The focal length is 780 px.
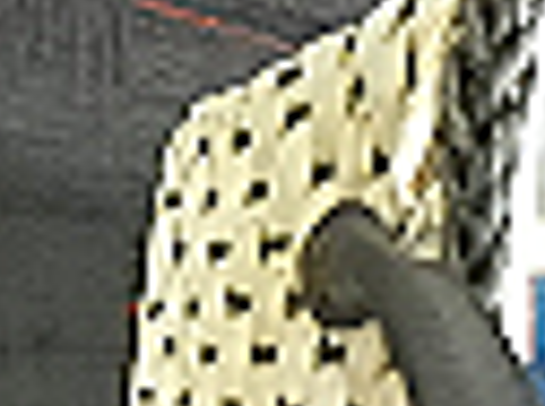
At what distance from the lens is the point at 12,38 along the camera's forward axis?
2.443 ft

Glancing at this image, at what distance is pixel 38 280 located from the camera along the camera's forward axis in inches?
27.33

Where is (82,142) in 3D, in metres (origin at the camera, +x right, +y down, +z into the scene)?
(-0.182, -0.057, 0.759)

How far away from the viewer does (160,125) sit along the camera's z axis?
2.678ft

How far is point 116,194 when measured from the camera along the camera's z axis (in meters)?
0.765

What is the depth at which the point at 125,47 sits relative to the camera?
816 mm

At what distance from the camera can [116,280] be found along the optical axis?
0.740 m

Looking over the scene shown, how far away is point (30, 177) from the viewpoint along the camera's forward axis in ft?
2.354

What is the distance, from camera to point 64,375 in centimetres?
68.4

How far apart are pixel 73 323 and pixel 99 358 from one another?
4.0 centimetres

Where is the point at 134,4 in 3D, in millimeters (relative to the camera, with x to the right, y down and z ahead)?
(-143, -205, 836)

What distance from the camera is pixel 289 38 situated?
0.955 m

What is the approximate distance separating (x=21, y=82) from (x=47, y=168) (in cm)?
8.4

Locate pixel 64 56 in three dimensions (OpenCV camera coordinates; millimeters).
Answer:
(-200, -140, 772)
